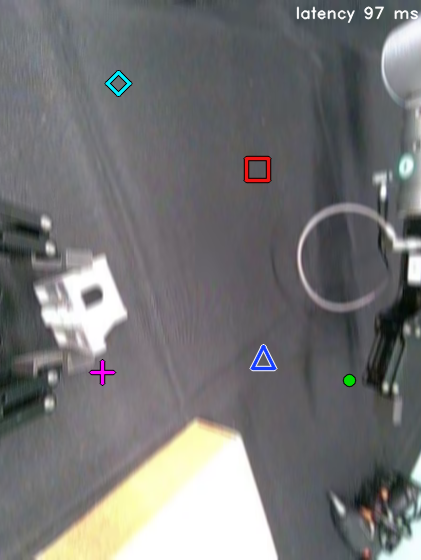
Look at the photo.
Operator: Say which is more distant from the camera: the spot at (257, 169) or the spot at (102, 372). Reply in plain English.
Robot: Given the spot at (257, 169) and the spot at (102, 372), the farther one from the lens is the spot at (257, 169).
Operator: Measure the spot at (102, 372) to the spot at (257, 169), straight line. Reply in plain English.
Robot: Measured point to point, the spot at (102, 372) and the spot at (257, 169) are 20.0 cm apart.
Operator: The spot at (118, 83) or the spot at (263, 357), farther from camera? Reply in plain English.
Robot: For the spot at (118, 83) versus the spot at (263, 357), the deeper object is the spot at (263, 357).
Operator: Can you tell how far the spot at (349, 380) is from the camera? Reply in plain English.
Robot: The spot at (349, 380) has a depth from the camera of 41.3 cm.
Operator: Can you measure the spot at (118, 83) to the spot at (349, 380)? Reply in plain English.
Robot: The 3D distance between the spot at (118, 83) and the spot at (349, 380) comes to 36.5 cm.
